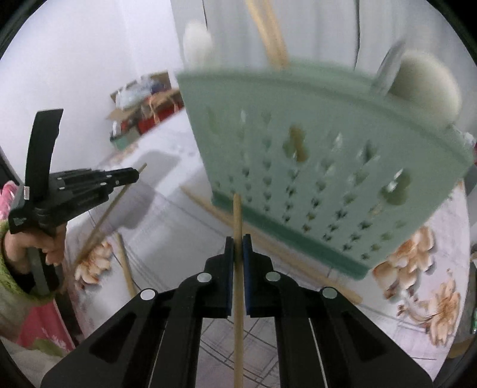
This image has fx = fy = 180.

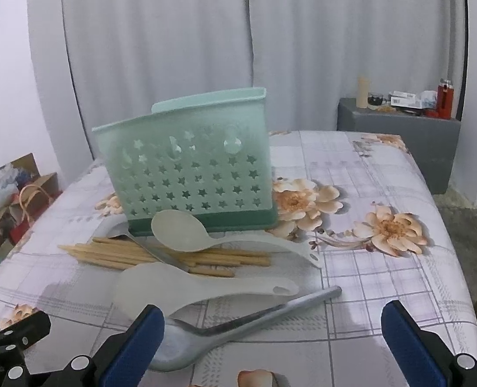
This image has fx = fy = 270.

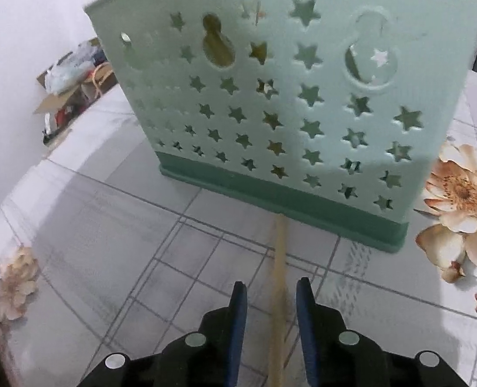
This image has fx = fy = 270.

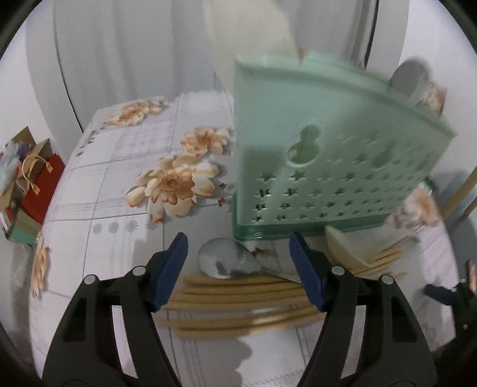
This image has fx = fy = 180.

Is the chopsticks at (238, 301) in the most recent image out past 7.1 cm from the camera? yes
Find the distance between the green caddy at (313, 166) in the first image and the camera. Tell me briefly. 9.2 cm or so.
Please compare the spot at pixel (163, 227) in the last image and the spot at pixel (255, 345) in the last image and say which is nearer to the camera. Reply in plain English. The spot at pixel (255, 345) in the last image, by the look of it.
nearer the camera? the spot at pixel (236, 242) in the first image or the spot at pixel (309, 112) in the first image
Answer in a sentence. The closer one is the spot at pixel (309, 112) in the first image.
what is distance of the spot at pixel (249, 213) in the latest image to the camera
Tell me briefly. About 13.1 cm.
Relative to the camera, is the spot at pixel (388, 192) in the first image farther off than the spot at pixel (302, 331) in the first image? yes
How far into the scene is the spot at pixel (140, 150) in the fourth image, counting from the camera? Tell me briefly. 23.4 cm or so.
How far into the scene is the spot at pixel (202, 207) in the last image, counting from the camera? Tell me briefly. About 18.0 cm.
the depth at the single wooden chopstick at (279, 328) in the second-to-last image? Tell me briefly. Close to 11.8 cm.
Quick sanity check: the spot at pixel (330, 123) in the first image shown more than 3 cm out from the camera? yes
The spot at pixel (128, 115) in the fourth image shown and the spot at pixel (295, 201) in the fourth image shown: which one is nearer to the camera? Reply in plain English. Should be the spot at pixel (295, 201) in the fourth image shown.
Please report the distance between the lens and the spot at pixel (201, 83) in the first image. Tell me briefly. 9.6 cm.
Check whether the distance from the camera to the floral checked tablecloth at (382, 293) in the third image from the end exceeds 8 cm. yes
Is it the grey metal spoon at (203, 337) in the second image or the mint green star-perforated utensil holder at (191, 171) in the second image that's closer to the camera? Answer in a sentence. The grey metal spoon is closest.
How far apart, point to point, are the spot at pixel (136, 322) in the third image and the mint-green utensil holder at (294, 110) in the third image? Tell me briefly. Close to 13.8 cm.
